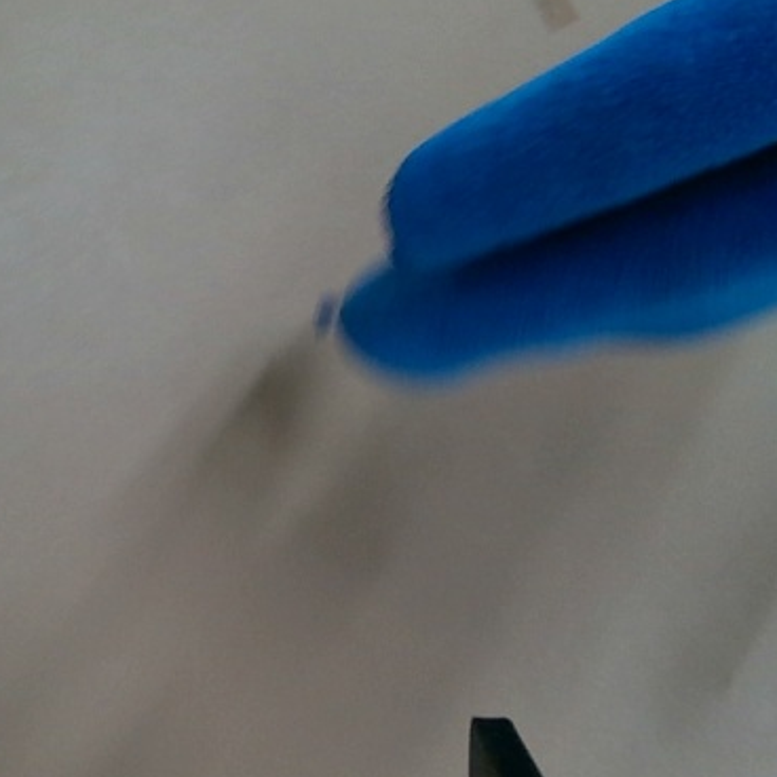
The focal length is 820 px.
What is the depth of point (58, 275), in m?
0.390
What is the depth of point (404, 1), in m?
0.485
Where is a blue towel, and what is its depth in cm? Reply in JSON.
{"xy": [744, 150], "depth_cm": 18.9}
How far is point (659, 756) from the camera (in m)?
0.537
